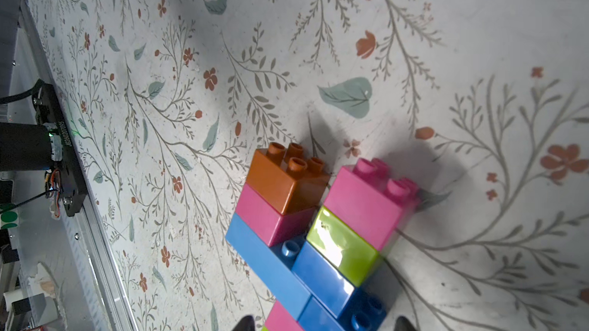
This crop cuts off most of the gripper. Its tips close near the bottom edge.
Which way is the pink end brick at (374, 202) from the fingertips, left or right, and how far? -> right 1.9 cm
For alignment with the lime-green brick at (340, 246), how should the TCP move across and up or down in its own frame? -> right 0.6 cm, up 1.2 cm
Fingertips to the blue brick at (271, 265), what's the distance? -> 5.4 cm
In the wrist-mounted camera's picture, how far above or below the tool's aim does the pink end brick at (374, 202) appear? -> up 3.4 cm
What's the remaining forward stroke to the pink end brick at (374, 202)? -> 2.9 cm
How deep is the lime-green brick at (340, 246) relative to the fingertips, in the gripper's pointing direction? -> 3.0 cm
